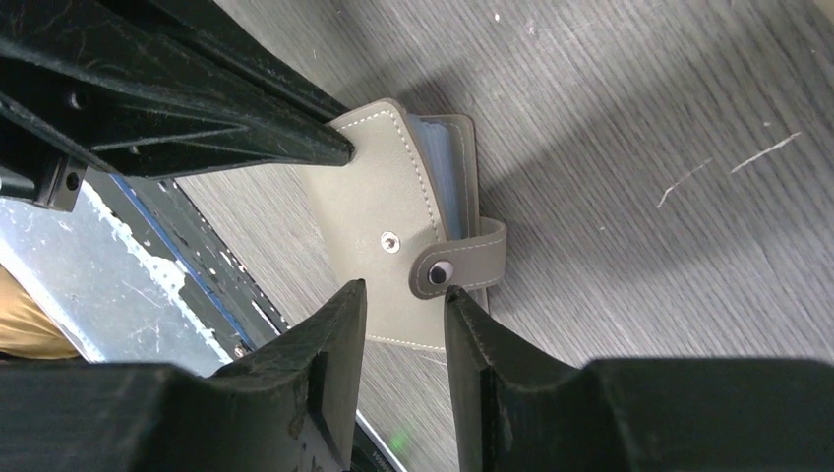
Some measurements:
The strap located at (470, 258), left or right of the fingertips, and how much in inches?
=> right by 1 inch
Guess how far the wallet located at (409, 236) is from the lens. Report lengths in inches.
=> 6 inches
